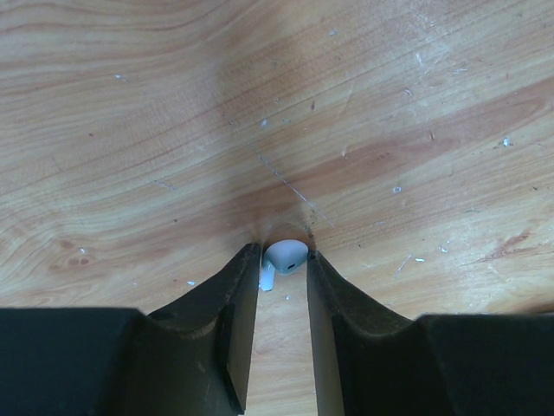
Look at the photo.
### If I drew a straight line from point [517, 126] to point [436, 125], how long would it be?
[1] 1.0 centimetres [2] 0.6 centimetres [3] 1.6 centimetres [4] 2.7 centimetres
[4] 2.7 centimetres

### For this image, determine the depth of point [517, 126].
[1] 7.3 centimetres [2] 11.3 centimetres
[2] 11.3 centimetres

### From where this photo was taken, how far away is point [360, 175]?
[1] 7.4 centimetres [2] 12.6 centimetres
[2] 12.6 centimetres

### Which sits closer to the camera, point [186, 57] or point [126, 215], in this frame?
[1] point [126, 215] [2] point [186, 57]
[2] point [186, 57]

### Please determine how far apart point [360, 175] and point [186, 57] are.
[1] 4.0 centimetres [2] 2.2 centimetres [3] 1.2 centimetres [4] 7.2 centimetres
[4] 7.2 centimetres

### Based on this photo, what's the distance between point [216, 391] and point [162, 317]?
1.9 centimetres

